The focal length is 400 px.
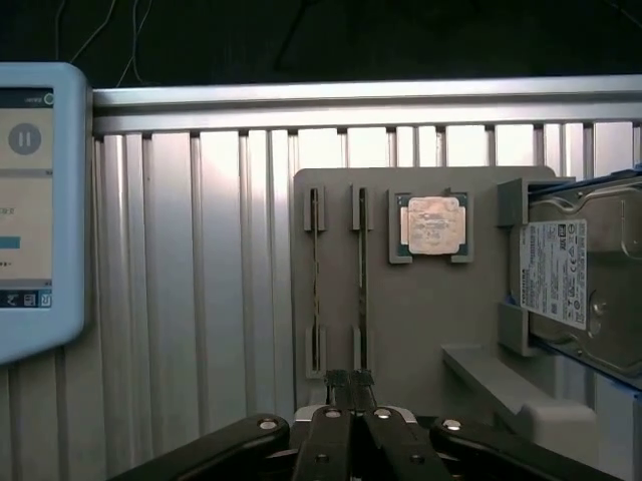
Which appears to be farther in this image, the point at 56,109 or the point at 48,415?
the point at 48,415

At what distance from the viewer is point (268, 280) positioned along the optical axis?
1.054 ft

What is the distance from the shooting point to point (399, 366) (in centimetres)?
31.3

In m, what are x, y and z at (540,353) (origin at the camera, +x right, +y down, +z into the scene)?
(0.155, 0.076, 0.275)

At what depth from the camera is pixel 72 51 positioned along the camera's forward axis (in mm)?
1185

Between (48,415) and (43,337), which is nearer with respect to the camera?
(43,337)

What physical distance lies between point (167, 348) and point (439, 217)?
241mm

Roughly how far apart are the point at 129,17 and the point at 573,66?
1314 millimetres

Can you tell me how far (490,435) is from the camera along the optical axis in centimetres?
9.2

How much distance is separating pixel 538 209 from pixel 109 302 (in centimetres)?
33.3

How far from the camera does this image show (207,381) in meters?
0.32

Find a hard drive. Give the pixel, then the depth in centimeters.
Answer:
[582, 280], 21.7 centimeters

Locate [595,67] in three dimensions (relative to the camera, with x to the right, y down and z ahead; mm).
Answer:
(796, -515, 1128)

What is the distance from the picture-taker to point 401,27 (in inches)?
44.18

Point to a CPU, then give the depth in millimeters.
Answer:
(432, 226), 298 millimeters

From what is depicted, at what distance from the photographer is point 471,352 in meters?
0.30

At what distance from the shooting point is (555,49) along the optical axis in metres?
1.13

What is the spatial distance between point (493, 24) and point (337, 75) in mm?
474

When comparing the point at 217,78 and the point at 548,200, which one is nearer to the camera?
the point at 548,200

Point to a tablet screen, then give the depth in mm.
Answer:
[30,200], 291 mm
